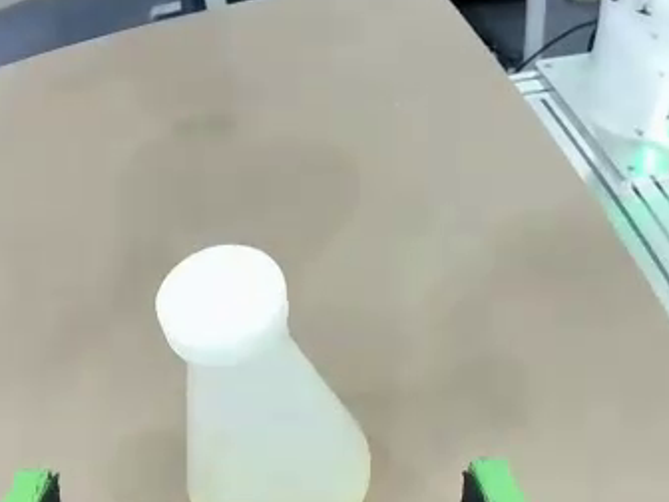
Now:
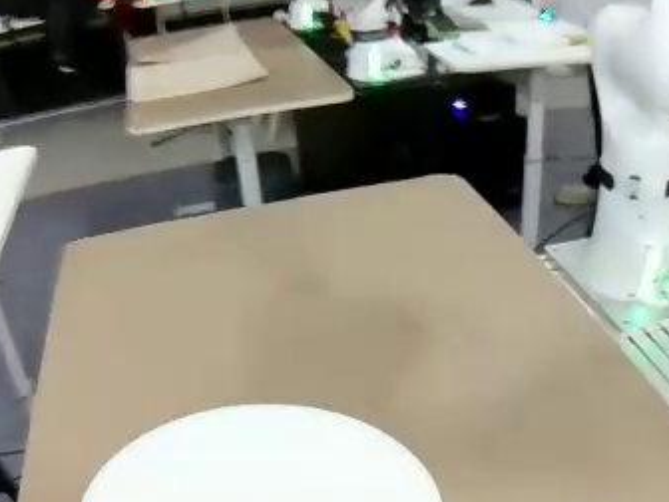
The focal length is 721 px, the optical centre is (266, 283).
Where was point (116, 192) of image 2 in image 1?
out of view
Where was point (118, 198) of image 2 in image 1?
[92, 1]
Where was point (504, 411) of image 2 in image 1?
[442, 317]
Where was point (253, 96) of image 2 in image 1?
out of view
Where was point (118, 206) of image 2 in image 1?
[92, 10]
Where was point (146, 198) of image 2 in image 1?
out of view
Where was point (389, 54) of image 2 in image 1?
out of view
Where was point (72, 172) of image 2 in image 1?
out of view
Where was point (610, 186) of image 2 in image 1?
out of view
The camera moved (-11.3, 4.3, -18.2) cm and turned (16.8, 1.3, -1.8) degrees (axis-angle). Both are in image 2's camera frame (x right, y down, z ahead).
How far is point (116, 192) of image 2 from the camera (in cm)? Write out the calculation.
Match in image 1: out of view, so can't triangulate
Depth by eye ≈ 343.4 cm
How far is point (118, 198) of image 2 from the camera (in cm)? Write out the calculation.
Match in image 1: (92, 1)
Lens distortion: too large to triangulate
Depth by eye ≈ 337.0 cm
